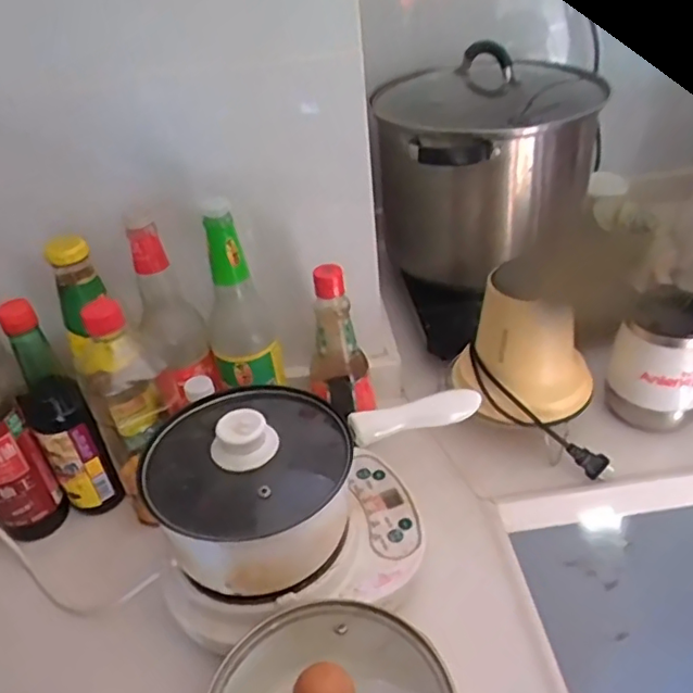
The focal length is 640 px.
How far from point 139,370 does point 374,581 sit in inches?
11.34

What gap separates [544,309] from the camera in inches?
27.42

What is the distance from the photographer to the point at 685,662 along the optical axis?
98.8cm

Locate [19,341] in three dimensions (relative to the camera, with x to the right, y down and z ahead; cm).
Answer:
(-28.7, -0.4, 56.2)

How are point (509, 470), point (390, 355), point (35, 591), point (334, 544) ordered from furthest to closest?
point (390, 355) > point (509, 470) > point (35, 591) > point (334, 544)

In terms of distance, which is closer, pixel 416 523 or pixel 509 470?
pixel 416 523

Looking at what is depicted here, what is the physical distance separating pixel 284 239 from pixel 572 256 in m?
0.41

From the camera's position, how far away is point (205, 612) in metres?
0.52

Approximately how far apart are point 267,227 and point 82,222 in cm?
18.8

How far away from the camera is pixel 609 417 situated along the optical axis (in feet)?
2.41

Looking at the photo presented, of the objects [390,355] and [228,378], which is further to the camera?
[390,355]

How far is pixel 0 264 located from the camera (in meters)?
0.66

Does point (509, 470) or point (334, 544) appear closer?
point (334, 544)

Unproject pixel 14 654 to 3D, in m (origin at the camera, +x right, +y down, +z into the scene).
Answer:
(-0.286, 0.265, 0.551)

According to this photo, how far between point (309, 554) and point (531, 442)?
0.28 meters

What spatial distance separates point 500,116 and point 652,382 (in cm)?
57.2

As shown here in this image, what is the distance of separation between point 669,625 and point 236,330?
768 millimetres

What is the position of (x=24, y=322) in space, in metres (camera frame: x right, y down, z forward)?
(-0.278, -0.021, 0.554)

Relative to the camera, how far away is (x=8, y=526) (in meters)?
0.65

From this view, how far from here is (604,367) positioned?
0.71 m

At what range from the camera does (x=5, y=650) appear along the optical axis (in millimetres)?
556

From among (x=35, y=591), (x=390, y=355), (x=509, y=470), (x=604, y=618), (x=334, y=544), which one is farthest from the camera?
(x=604, y=618)

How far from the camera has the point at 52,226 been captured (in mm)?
659
